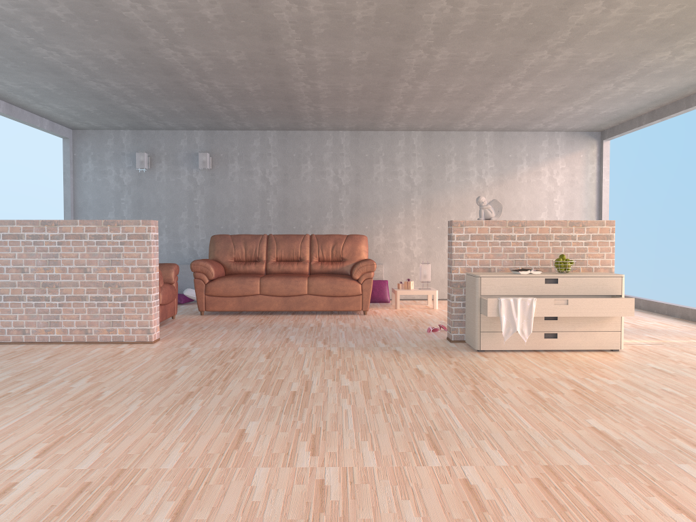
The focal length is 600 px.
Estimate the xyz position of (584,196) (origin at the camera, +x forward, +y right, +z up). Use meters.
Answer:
(8.86, 3.48, 0.95)

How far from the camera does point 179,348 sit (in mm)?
4936

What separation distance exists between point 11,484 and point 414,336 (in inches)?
151

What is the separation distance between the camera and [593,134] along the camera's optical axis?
8828 mm

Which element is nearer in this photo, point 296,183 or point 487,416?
point 487,416

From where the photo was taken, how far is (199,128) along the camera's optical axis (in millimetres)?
8584

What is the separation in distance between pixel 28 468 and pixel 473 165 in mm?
7490

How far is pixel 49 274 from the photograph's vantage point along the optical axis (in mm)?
5115

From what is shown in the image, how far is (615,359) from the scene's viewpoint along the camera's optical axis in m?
4.46

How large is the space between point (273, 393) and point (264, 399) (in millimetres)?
138

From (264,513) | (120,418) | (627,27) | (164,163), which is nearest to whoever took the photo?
(264,513)

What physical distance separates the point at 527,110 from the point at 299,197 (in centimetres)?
335

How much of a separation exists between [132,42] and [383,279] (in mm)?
4865

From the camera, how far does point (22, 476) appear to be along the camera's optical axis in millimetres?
2264

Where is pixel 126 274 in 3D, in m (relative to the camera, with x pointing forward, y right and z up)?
(5.13, -1.89, -0.11)

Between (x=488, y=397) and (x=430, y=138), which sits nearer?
(x=488, y=397)

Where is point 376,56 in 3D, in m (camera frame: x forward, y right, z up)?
(5.19, 0.25, 1.76)

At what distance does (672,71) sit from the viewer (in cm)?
565

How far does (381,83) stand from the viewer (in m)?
6.09

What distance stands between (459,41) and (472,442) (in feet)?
11.0

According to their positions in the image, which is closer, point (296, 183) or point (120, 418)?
point (120, 418)

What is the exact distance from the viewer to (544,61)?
5.35 metres

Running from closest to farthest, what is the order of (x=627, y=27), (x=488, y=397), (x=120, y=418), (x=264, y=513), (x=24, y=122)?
(x=264, y=513) → (x=120, y=418) → (x=488, y=397) → (x=627, y=27) → (x=24, y=122)
